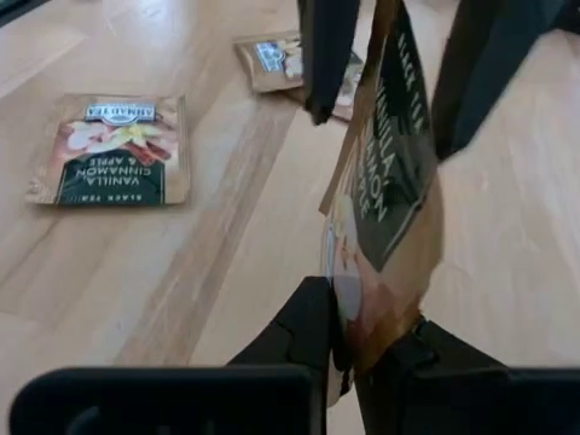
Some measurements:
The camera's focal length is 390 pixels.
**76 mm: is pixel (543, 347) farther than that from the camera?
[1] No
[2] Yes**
2

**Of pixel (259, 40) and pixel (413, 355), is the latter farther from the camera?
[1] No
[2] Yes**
1

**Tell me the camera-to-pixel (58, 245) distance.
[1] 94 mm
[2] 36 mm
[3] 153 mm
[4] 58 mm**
3

